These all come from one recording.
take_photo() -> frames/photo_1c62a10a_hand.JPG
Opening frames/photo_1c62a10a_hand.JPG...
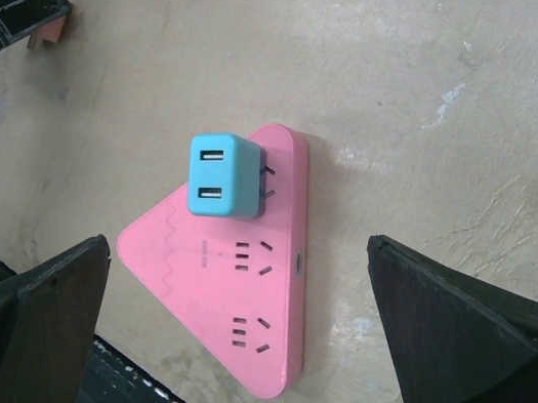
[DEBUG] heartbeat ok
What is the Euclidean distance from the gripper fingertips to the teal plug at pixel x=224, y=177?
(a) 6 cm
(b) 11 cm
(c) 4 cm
(a) 6 cm
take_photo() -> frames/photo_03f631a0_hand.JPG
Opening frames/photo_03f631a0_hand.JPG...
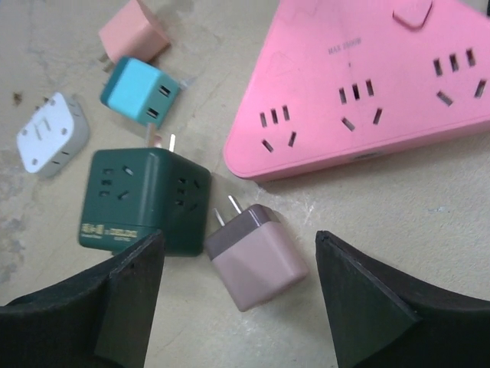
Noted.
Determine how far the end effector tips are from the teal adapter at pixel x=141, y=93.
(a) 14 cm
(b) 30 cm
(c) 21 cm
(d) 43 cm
(a) 14 cm
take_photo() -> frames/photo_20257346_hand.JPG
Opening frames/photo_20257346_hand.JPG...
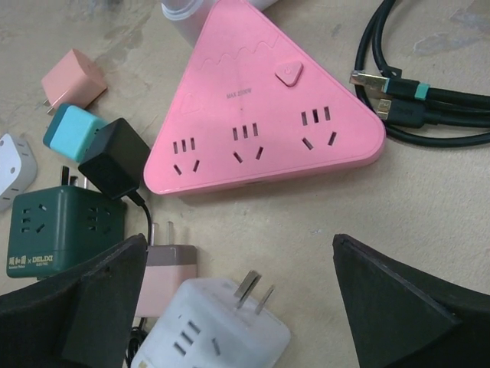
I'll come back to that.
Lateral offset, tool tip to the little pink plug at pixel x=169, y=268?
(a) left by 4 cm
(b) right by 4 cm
(a) left by 4 cm
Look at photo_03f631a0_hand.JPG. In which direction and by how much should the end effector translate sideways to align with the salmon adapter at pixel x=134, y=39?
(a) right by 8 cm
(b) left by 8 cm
(b) left by 8 cm
